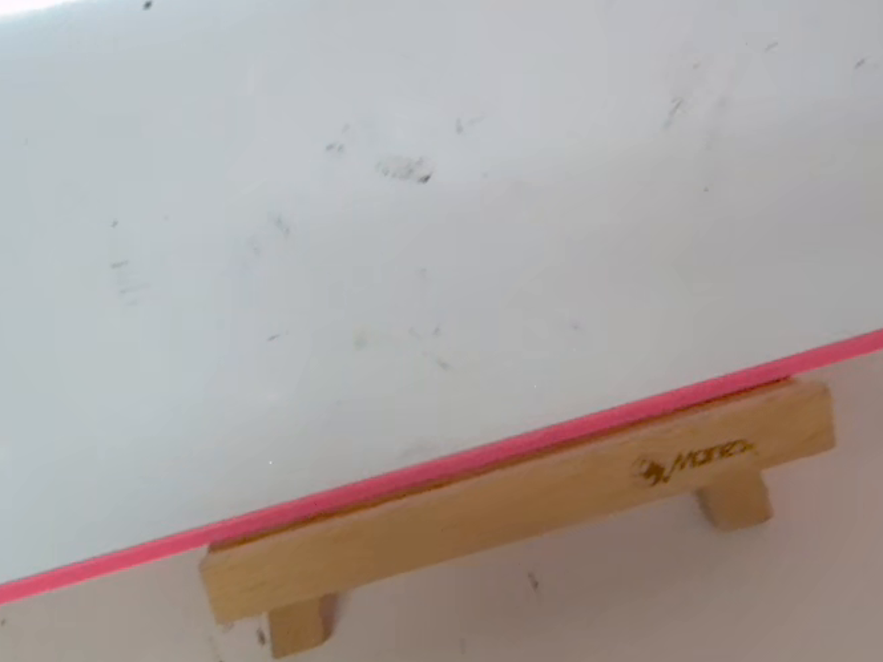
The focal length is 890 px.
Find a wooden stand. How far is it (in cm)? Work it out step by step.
Location: (515, 503)
Opposite edges: (213, 614), (836, 433)
Size in pixels = sqrt((836 - 213)**2 + (614 - 433)**2) = 649 px
Real size ~ 19.4 cm
Depth = focal length * real size / size in pixels = 890 * 19.4 / 649 = 26.6 cm
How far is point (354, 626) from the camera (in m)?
0.313
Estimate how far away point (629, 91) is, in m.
0.256
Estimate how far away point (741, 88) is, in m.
0.257
